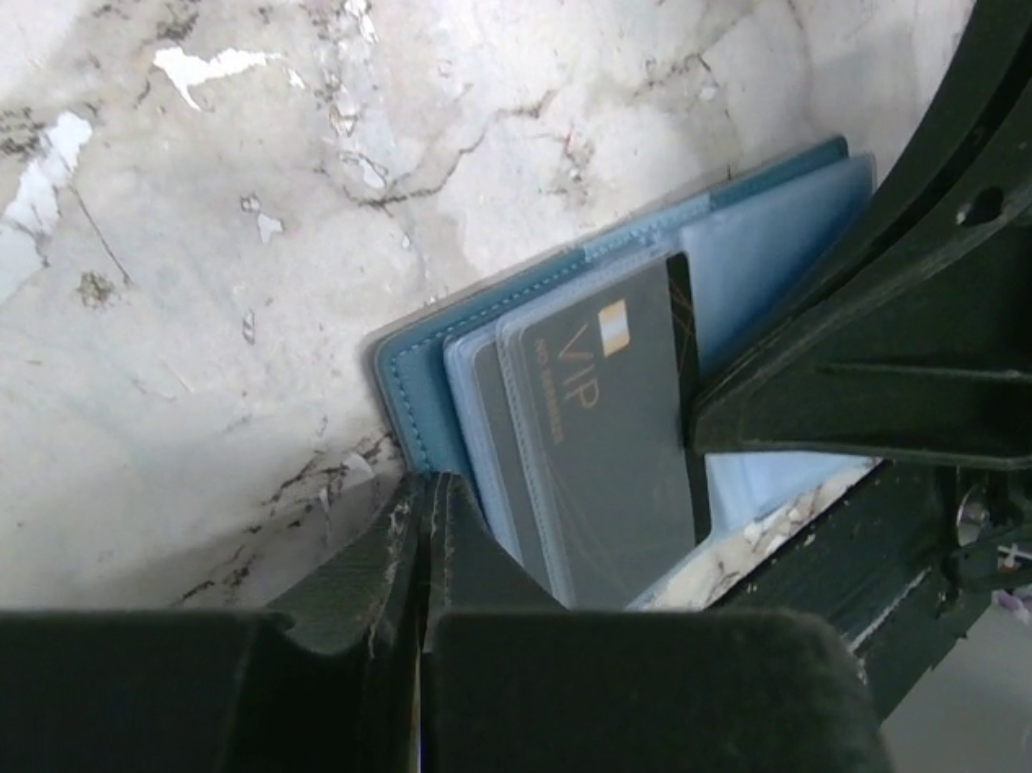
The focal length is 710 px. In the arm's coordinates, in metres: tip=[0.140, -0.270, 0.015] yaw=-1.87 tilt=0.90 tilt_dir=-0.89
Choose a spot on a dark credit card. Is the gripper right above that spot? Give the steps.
Dark credit card: pixel (602, 442)
Spot straight below the gripper: (421, 483)
Error right in the picture ≈ 0.043 m
Error up in the picture ≈ 0.005 m
Picture right, in the arm's axes = (cos(yaw), sin(yaw)) = (cos(-1.87), sin(-1.87)) = (-0.295, -0.956)
Picture up, in the arm's axes = (-sin(yaw), cos(yaw)) = (0.956, -0.295)
Move = error right × picture right + error up × picture up = 0.043 × (-0.295, -0.956) + 0.005 × (0.956, -0.295) = (-0.008, -0.043) m
Goal = tip + move = (0.140, -0.270) + (-0.008, -0.043) = (0.132, -0.313) m
Distance to move = √((-0.008)² + (-0.043)²) = 0.044 m
Lined up (within 0.02 m)? 0.044 ≥ 0.02, so no
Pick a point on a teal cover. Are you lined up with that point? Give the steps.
Teal cover: pixel (411, 393)
Spot straight below the gripper: (421, 483)
Error right in the picture ≈ -0.005 m
Error up in the picture ≈ 0.020 m
Picture right, in the arm's axes = (cos(yaw), sin(yaw)) = (cos(-1.87), sin(-1.87)) = (-0.295, -0.956)
Picture up, in the arm's axes = (-sin(yaw), cos(yaw)) = (0.956, -0.295)
Move = error right × picture right + error up × picture up = -0.005 × (-0.295, -0.956) + 0.020 × (0.956, -0.295) = (0.021, -0.001) m
Goal = tip + move = (0.140, -0.270) + (0.021, -0.001) = (0.161, -0.271) m
Distance to move = √(0.021² + (-0.001)²) = 0.021 m
Lined up (within 0.02 m)? 0.021 ≥ 0.02, so no
